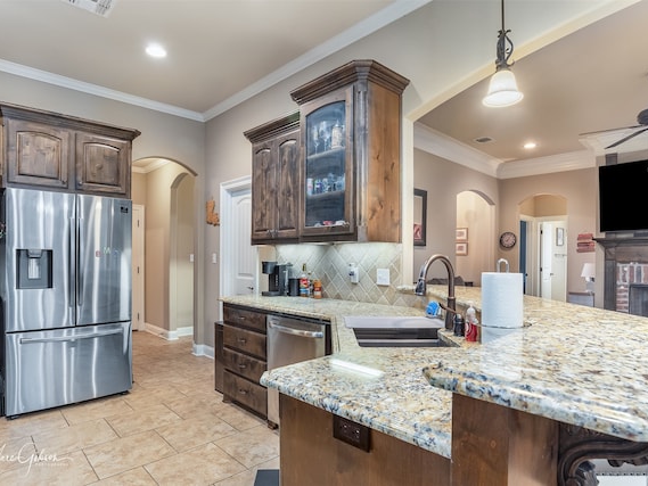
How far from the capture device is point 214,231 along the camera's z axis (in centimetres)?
481

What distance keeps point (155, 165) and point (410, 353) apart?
585cm

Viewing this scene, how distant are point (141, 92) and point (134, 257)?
317 centimetres

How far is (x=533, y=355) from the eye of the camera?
716 mm

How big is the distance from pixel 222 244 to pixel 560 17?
3771 millimetres

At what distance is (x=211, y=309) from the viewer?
4884 millimetres

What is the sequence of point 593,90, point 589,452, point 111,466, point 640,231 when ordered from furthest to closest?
point 640,231, point 593,90, point 111,466, point 589,452

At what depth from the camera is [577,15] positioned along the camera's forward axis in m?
2.05

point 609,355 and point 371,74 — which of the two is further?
point 371,74

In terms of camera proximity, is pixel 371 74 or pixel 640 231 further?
pixel 640 231

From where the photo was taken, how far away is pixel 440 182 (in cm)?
569

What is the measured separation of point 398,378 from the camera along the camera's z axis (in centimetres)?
120

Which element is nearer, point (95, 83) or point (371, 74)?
point (371, 74)

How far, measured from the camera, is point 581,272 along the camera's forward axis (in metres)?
6.52

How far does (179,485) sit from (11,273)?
2142 millimetres

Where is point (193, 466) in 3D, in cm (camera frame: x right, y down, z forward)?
(-81, 138, 240)

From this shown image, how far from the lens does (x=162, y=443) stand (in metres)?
2.68

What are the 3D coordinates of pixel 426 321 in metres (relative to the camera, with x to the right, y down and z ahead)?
(0.60, 0.46, 2.27)

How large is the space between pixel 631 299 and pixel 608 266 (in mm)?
473

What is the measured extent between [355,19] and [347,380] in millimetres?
2832

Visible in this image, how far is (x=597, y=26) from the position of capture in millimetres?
2900

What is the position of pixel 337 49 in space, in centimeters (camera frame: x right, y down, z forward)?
(12, -166, 333)

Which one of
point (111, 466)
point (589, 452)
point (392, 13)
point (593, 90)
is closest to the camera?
point (589, 452)
